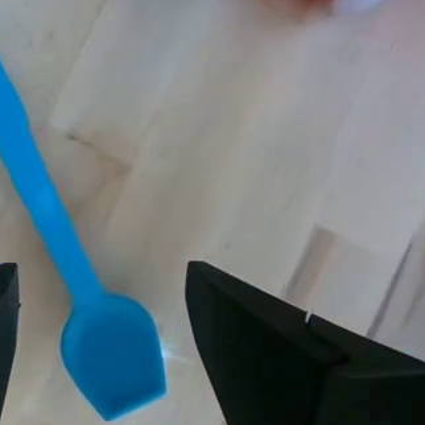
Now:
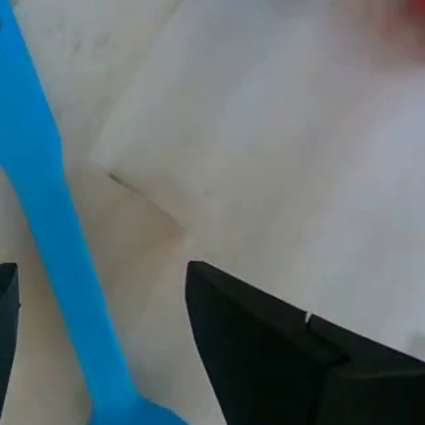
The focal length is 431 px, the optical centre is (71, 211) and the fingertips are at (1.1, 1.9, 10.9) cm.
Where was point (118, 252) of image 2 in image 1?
[81, 190]
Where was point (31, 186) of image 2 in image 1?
[9, 150]
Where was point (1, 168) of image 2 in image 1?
out of view
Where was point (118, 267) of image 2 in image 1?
[82, 200]
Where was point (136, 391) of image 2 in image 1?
[106, 290]
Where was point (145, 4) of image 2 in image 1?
[79, 4]
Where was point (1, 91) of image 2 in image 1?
out of view
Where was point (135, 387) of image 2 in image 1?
[104, 288]
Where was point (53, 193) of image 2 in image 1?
[29, 158]
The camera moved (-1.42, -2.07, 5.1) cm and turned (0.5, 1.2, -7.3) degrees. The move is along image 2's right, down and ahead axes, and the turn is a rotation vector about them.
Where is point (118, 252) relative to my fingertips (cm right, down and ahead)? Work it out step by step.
In image 1: (81, 190)
Lens distortion: small
With the camera's turn undone = (81, 190) rotated by (-0.5, -1.2, 7.3) degrees = (74, 195)
Parallax in y = 195 - 252 = -57 px
Pixels from centre = 195 - 211 = -16 px
Depth = (focal length * move down - pixels from centre * move ahead) / parallax = (431 * (-2.07) - (-16) * 5.1) / (-57) = (-892.17 - (-81.6)) / (-57) = -810.57 / (-57) = 14.2 cm
Right of the camera = (x - centre x) * depth / focal length = (118 - 71) * 14.2 / 431 = 1.5 cm
Down from the camera = (y - centre y) * depth / focal length = (252 - 211) * 14.2 / 431 = 1.4 cm
Offset = (right, down, depth) - fingertips = (1.5, 1.4, 14.2) - (1.1, 1.9, 10.9) = (0.4, -0.5, 3.3) cm
Would the fingertips close on that exact spot? no
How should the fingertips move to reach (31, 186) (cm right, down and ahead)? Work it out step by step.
In image 1: (9, 150)
Lens distortion: small
With the camera's turn undone = (9, 150) rotated by (-0.5, -1.2, 7.3) degrees = (8, 146)
Parallax in y = 146 - 186 = -40 px
Pixels from centre = 146 - 211 = -65 px
Depth = (focal length * move down - pixels from centre * move ahead) / parallax = (431 * (-2.07) - (-65) * 5.1) / (-40) = (-892.17 - (-331.5)) / (-40) = -560.67 / (-40) = 14.0 cm
Right of the camera = (x - centre x) * depth / focal length = (31 - 71) * 14.0 / 431 = -1.3 cm
Down from the camera = (y - centre y) * depth / focal length = (186 - 211) * 14.0 / 431 = -0.8 cm
Offset = (right, down, depth) - fingertips = (-1.3, -0.8, 14.0) - (1.1, 1.9, 10.9) = (-2.4, -2.7, 3.1) cm
Would the fingertips close on that exact spot? no
